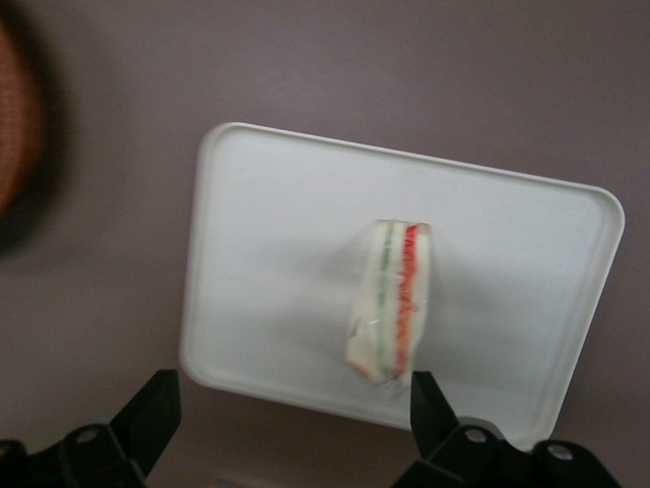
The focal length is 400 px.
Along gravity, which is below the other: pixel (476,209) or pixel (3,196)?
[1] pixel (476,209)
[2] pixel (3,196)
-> [1] pixel (476,209)
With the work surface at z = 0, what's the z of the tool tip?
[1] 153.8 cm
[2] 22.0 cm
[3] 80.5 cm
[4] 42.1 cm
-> [2] 22.0 cm
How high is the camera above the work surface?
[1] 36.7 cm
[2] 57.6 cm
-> [1] 36.7 cm
